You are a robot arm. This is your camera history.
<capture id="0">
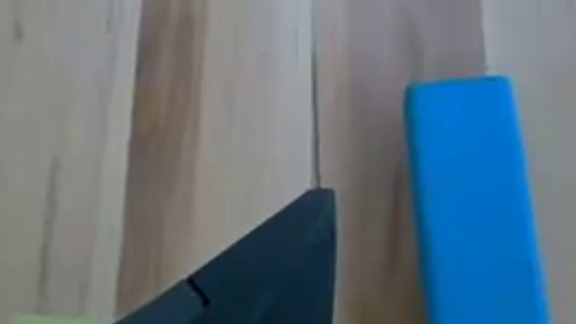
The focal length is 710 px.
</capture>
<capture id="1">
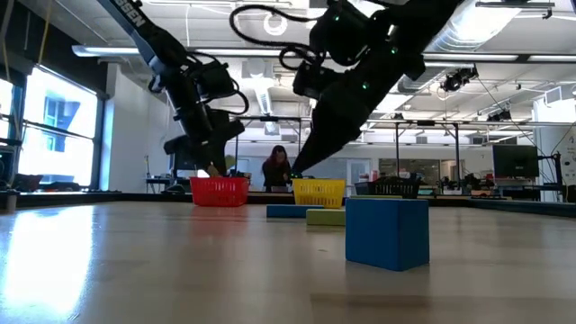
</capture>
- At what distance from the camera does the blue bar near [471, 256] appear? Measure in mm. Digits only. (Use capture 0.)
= 146
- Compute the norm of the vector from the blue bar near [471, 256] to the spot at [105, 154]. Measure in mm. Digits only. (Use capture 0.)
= 90
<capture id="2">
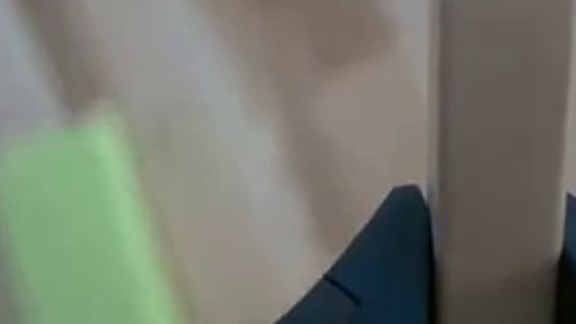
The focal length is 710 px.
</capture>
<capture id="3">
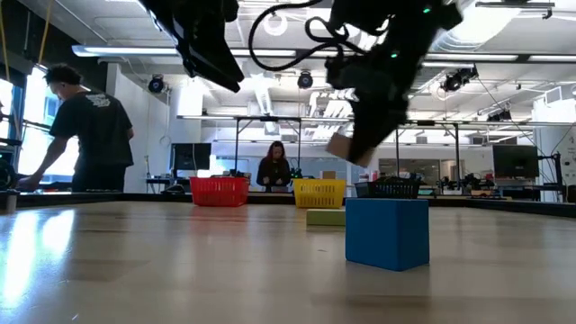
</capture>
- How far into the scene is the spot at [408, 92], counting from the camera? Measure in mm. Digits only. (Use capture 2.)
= 186
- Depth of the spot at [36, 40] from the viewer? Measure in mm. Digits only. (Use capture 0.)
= 188
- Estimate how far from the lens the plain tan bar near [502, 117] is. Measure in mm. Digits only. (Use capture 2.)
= 72
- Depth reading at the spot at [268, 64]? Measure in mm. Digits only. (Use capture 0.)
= 179
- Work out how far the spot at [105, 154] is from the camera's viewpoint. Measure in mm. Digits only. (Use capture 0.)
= 179
